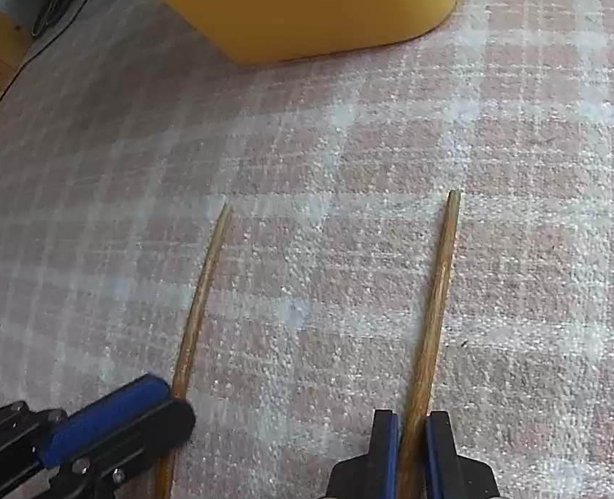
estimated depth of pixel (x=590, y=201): 12 cm
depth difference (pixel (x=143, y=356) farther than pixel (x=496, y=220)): 5 cm
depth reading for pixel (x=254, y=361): 16 cm
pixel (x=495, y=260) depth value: 13 cm
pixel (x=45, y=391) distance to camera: 22 cm
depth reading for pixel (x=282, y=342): 15 cm
